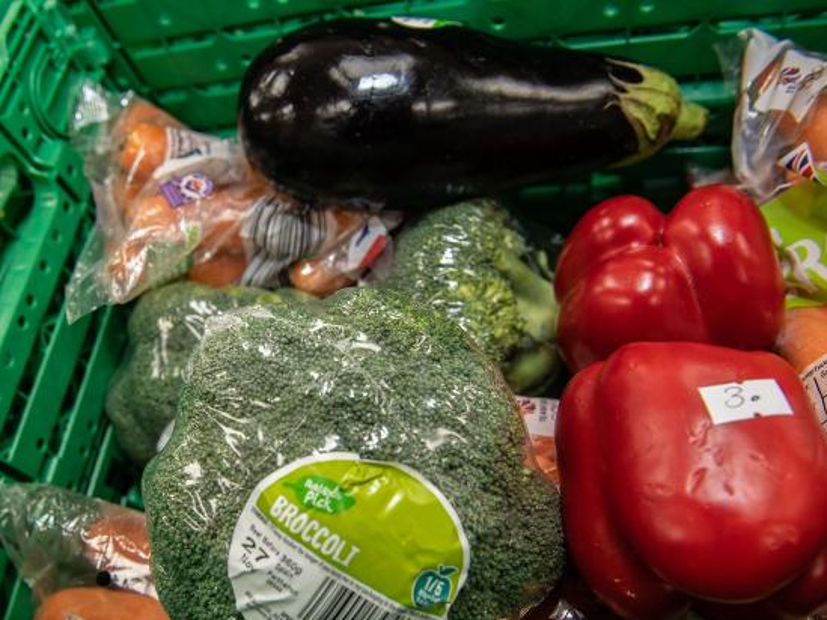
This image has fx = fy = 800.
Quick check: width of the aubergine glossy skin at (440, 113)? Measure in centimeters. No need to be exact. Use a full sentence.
The span of the aubergine glossy skin at (440, 113) from edge to edge is 8 cm.
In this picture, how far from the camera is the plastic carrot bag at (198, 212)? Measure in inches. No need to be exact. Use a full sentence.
In camera coordinates, the plastic carrot bag at (198, 212) has a depth of 16 in.
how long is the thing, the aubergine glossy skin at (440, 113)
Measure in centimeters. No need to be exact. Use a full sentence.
At its longest, the aubergine glossy skin at (440, 113) measures roughly 20 cm.
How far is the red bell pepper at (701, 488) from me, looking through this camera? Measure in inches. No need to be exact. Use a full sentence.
Along the camera's viewing axis, the red bell pepper at (701, 488) is 10 in out.
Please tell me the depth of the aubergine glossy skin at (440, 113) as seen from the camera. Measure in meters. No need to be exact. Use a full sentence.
The aubergine glossy skin at (440, 113) has a depth from the camera of 0.36 m.
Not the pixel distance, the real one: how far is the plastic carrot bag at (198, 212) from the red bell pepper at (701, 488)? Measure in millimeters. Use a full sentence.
The estimated distance from the red bell pepper at (701, 488) to the plastic carrot bag at (198, 212) is 277 mm.
